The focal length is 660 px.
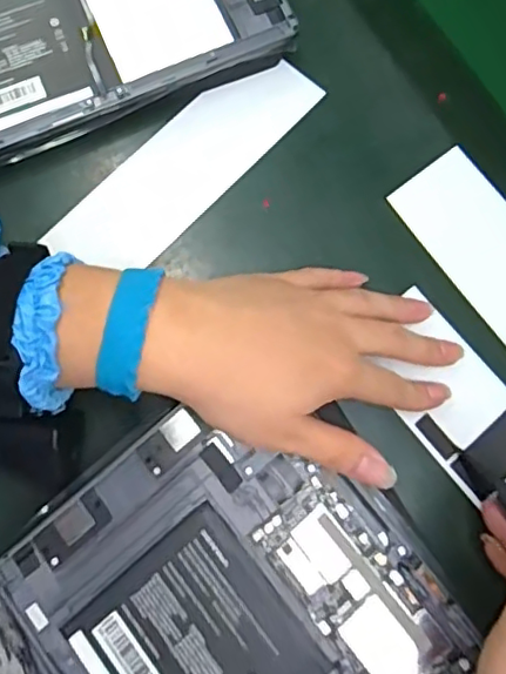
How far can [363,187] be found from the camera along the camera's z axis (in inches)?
15.74

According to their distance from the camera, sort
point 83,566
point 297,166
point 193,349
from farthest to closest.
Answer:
point 297,166 → point 83,566 → point 193,349

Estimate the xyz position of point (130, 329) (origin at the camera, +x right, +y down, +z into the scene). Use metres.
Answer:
(-0.054, -0.005, 0.292)

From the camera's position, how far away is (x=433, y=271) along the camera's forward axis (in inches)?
15.87

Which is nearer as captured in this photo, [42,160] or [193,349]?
[193,349]

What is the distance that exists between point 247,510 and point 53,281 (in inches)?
5.95

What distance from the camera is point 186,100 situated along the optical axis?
15.42 inches

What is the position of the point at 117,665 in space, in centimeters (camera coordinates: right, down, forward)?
(-6.6, 14.9, 34.7)

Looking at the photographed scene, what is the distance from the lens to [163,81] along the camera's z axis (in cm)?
36.9

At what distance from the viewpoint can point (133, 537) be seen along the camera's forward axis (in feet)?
1.16

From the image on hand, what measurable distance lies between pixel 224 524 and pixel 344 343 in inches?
4.24

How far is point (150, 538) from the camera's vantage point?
354 mm

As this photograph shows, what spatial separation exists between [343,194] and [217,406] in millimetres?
162

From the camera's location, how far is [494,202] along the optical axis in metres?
0.41

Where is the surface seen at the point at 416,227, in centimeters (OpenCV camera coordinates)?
(9.7, -6.8, 40.1)

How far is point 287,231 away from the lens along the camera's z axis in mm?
397

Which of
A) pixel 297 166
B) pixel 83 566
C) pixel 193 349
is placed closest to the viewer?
pixel 193 349

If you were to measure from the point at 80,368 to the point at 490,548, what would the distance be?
0.738ft

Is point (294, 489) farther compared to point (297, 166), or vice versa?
point (297, 166)

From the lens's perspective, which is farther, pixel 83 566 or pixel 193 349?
pixel 83 566

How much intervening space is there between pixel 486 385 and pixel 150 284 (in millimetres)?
206

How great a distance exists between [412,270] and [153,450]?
0.18 meters

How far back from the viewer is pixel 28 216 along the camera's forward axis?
14.79 inches
